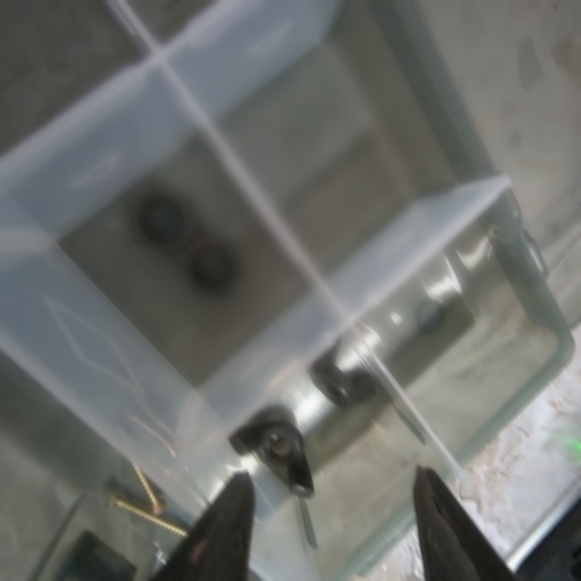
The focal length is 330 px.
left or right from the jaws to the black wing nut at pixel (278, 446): left
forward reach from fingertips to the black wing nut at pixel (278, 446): 0.042 metres
